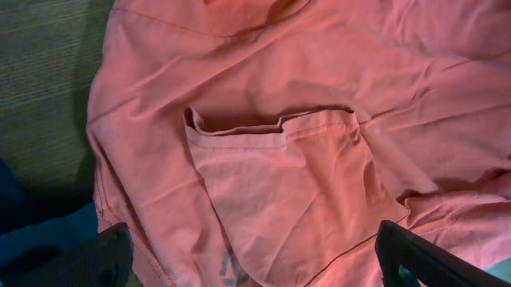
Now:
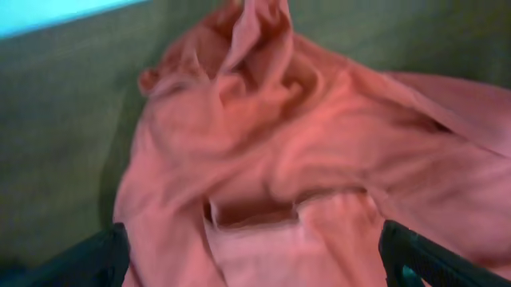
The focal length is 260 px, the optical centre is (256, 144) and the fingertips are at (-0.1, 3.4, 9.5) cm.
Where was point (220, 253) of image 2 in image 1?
[201, 158]
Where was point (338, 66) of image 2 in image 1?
out of view
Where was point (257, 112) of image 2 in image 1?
[242, 13]
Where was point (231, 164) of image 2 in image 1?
[213, 69]
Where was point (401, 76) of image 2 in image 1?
out of view
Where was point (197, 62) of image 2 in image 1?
out of view
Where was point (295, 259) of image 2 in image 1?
[275, 172]
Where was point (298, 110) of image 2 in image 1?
[286, 15]
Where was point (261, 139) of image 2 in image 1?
[245, 42]
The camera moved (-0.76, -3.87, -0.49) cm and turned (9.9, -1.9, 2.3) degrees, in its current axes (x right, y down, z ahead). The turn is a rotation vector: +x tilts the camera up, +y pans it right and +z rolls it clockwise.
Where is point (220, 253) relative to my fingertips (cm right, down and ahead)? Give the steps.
Match in image 1: (201, 158)
Lens distortion: small
Without the rotation = (201, 158) rotated by (-9.9, 1.9, -2.3) degrees = (210, 206)
Disparity in y = 206 - 253 = -47 px
Pixels from centre = 206 - 144 = 62 px
Depth = (focal length · move down - pixels from centre · move ahead) / disparity = (260 · (-3.87) - 62 · (-0.49)) / (-47) = (-1006.2 - (-30.38)) / (-47) = -975.82 / (-47) = 20.8 cm
Right of the camera = (x - centre x) · depth / focal length = (220 - 256) · 20.8 / 260 = -2.9 cm
Down from the camera = (y - centre y) · depth / focal length = (253 - 144) · 20.8 / 260 = 8.7 cm
From the fingertips = (right, down, depth) - fingertips = (-2.9, 8.7, 20.8) - (-0.1, 3.4, 9.5) = (-2.8, 5.3, 11.3) cm
Would closing now pinch that exact spot? no
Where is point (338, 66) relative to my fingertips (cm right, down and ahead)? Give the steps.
Match in image 1: out of view, so can't triangulate
Depth by eye ≈ 25.2 cm
Right of the camera = (x - centre x) · depth / focal length = (338 - 256) · 25.2 / 260 = 7.9 cm
Down from the camera = (y - centre y) · depth / focal length = (66 - 144) · 25.2 / 260 = -7.6 cm
From the fingertips = (right, down, depth) - fingertips = (7.9, -7.6, 25.2) - (-0.1, 3.4, 9.5) = (8.0, -11.0, 15.7) cm
Would closing now pinch that exact spot? no
